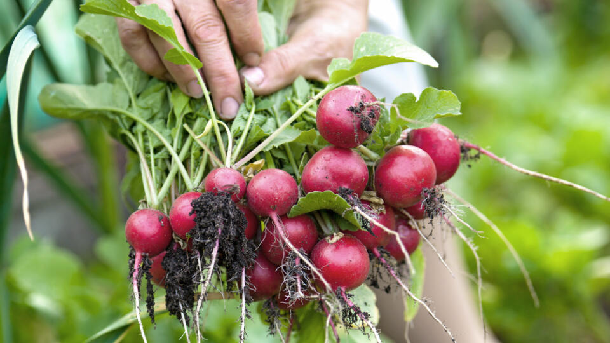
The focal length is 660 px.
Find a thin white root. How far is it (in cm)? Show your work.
Position in the image: (478, 267)
Edges: (445, 216), (486, 332)
Span in the image = sqrt((486 - 445)^2 + (332 - 216)^2) = 123 px
Actual span ≈ 8.8 cm
Distance = focal length * actual span / span in the image = 660 * 8.8 / 123 = 47.2 cm
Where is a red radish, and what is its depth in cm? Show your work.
Position in the image: (145, 241)
Edges: (143, 335), (150, 208)
Span in the image = sqrt((150 - 143)^2 + (335 - 208)^2) = 127 px
Actual span ≈ 8.6 cm
Distance = focal length * actual span / span in the image = 660 * 8.6 / 127 = 44.7 cm
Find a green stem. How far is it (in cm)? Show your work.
Position in the image: (281, 127)
Edges: (233, 168), (330, 86)
Span in the image = sqrt((330 - 233)^2 + (168 - 86)^2) = 127 px
Actual span ≈ 8.9 cm
Distance = focal length * actual span / span in the image = 660 * 8.9 / 127 = 46.3 cm
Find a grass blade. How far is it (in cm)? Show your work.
Position in the image: (14, 90)
Edges: (20, 31), (31, 239)
Span in the image = sqrt((31 - 20)^2 + (239 - 31)^2) = 208 px
Actual span ≈ 12.6 cm
Distance = focal length * actual span / span in the image = 660 * 12.6 / 208 = 40.0 cm
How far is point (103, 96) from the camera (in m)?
0.537
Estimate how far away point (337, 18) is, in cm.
57.1
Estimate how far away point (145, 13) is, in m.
0.444
